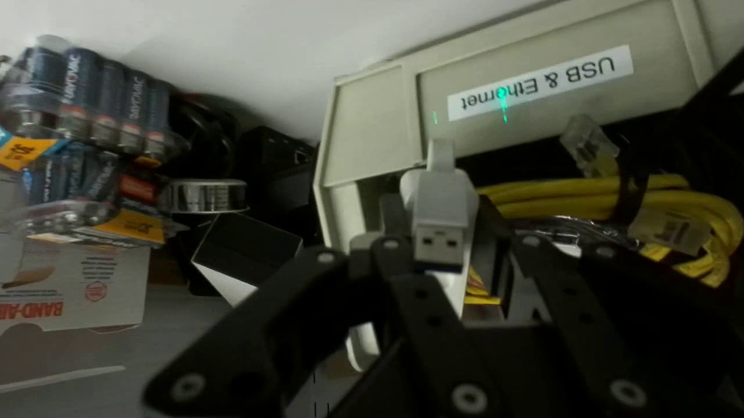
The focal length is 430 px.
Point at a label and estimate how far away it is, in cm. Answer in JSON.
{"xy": [504, 90], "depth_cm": 18.6}
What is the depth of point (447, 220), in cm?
14.1
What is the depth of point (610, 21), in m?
0.173
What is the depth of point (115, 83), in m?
0.237
